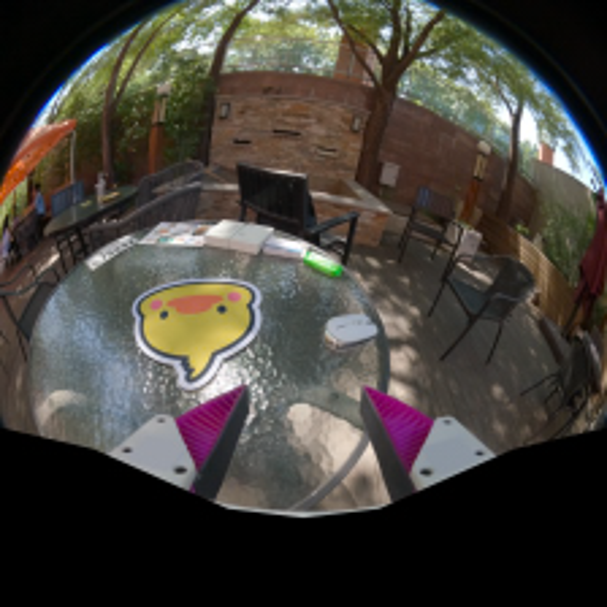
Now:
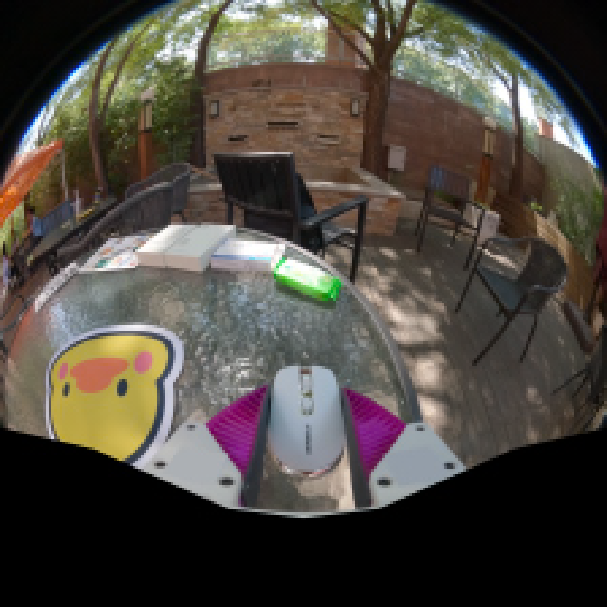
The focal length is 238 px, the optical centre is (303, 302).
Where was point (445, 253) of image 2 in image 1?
[424, 266]
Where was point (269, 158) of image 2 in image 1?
[288, 176]
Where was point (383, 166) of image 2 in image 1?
[375, 181]
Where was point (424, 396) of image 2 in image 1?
[395, 380]
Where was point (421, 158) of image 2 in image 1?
[412, 176]
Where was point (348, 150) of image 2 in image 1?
[344, 163]
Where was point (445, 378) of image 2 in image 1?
[415, 367]
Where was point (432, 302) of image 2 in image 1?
[407, 306]
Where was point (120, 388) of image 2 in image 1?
[220, 309]
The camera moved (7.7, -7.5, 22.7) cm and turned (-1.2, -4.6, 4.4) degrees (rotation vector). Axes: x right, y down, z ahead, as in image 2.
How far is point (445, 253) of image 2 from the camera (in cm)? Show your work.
Match in image 1: (424, 266)
Lens distortion: too large to triangulate
Estimated depth: about 210.5 cm
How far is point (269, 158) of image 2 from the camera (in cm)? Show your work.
Match in image 1: (288, 176)
Lens distortion: too large to triangulate
Estimated depth: about 66.2 cm
